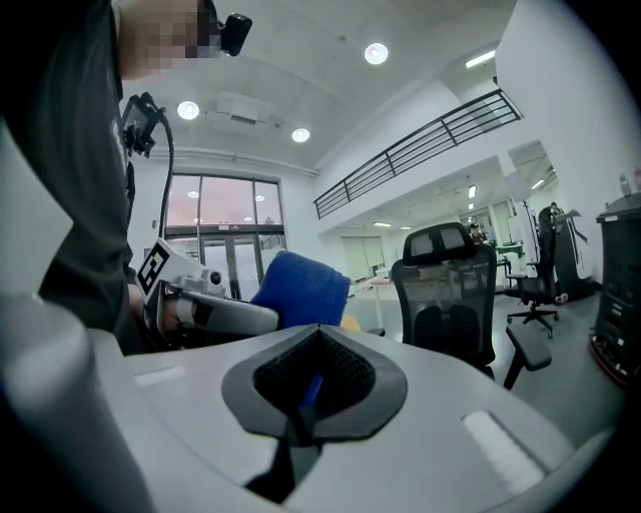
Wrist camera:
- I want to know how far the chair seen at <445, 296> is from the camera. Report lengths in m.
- about 0.58 m
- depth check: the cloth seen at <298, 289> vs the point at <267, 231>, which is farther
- the point at <267, 231>
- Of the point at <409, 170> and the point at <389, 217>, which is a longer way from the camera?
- the point at <389, 217>
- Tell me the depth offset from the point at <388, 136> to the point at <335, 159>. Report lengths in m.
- about 1.58 m
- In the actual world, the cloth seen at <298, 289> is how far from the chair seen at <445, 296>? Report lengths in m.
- about 0.77 m
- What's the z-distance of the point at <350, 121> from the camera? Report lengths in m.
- about 3.56 m
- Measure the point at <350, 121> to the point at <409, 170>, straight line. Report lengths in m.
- about 2.35 m
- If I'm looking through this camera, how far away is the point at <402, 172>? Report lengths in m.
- about 3.02 m
